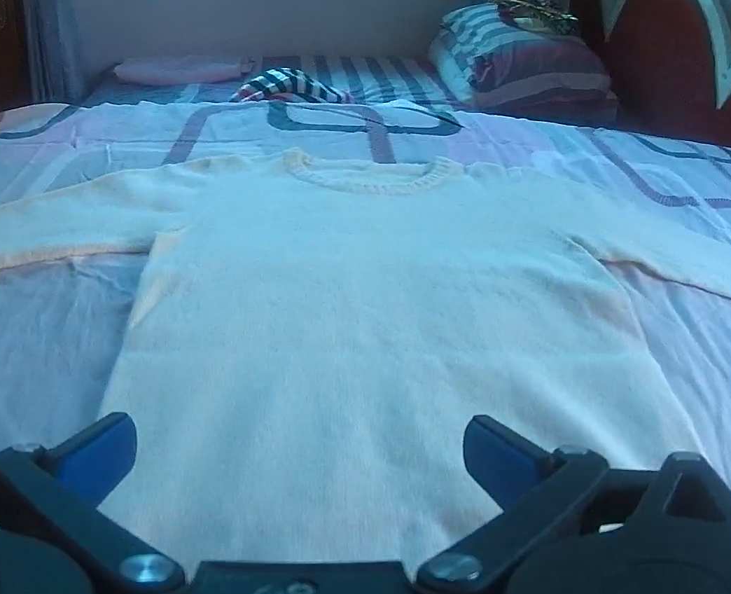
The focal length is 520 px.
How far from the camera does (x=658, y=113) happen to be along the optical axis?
1.477 meters

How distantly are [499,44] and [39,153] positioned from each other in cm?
143.4

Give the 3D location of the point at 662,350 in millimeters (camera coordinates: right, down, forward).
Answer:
(231, 41, 354)

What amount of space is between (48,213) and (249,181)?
0.203 m

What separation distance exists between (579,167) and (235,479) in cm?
55.8

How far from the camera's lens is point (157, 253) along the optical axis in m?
0.383

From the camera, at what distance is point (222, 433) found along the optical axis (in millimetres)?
265

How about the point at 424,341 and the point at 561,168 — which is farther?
the point at 561,168

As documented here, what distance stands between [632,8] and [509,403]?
1.858 meters

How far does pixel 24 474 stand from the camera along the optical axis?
7.5 centimetres

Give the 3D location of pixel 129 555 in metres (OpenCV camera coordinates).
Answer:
(-0.031, 0.035, 0.059)

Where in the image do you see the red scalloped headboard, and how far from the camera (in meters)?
(694,57), 1.250 meters

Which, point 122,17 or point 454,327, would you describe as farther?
point 122,17

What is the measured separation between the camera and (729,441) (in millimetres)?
288

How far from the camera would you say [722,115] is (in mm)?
1181

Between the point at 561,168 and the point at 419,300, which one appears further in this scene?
the point at 561,168

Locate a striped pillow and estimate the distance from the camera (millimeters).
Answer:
(525,65), 1472 millimeters

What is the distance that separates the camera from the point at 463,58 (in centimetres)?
165.1

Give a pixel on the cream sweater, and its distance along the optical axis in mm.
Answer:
(372, 325), 347 mm

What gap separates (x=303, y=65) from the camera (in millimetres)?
1874
